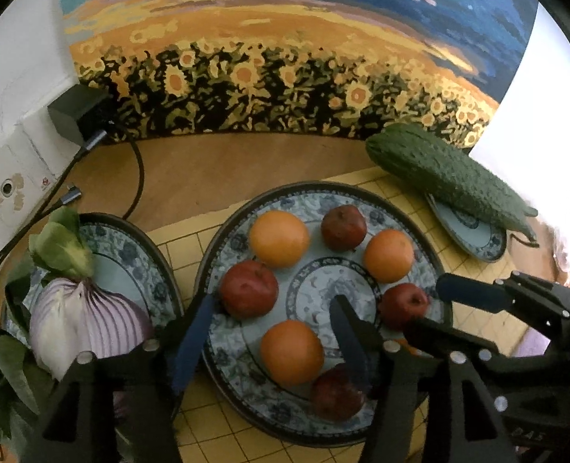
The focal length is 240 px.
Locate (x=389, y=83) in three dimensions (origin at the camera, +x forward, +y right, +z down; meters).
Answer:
(0.190, 0.108, -0.149)

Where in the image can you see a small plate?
(482,243)

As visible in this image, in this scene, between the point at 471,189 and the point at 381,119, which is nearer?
the point at 471,189

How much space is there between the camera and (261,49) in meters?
0.16

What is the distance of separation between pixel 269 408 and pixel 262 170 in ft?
0.60

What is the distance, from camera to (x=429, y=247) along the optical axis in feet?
0.54

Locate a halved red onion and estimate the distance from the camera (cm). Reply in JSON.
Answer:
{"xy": [95, 320], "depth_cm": 7.8}

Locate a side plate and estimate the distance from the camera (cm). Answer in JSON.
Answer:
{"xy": [138, 251], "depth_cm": 13.5}

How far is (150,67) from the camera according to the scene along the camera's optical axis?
150 mm

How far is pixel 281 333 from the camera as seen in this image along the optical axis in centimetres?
10.5

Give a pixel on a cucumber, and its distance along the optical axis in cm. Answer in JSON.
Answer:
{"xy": [448, 174], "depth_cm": 17.0}

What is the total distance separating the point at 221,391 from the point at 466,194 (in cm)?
24.3

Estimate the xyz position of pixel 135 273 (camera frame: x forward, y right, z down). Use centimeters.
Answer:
(13.3, -9.7, 2.8)

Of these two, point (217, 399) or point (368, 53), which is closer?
point (217, 399)

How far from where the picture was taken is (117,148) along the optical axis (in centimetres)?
20.6

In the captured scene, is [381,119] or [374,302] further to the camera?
[381,119]

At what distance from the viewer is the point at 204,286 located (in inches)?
5.03

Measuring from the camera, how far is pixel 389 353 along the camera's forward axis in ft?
0.23

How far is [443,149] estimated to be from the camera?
18.7 cm

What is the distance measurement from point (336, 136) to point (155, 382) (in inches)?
10.49

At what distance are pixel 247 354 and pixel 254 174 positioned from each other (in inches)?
5.77

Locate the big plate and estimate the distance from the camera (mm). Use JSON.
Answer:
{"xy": [236, 243], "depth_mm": 149}

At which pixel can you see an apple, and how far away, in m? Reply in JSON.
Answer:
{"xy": [405, 305], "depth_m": 0.126}
